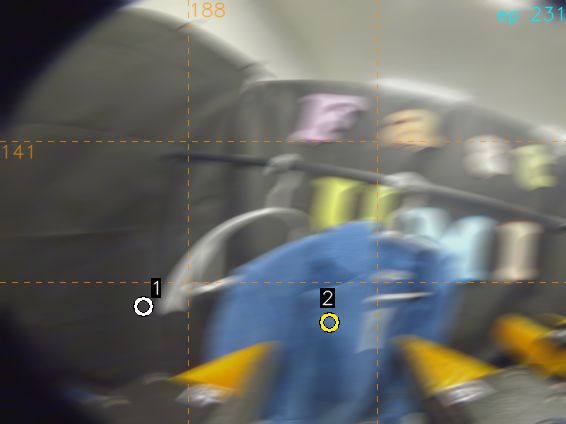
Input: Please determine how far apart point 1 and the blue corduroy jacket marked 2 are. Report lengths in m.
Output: 0.960
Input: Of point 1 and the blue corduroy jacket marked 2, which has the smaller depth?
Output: blue corduroy jacket marked 2
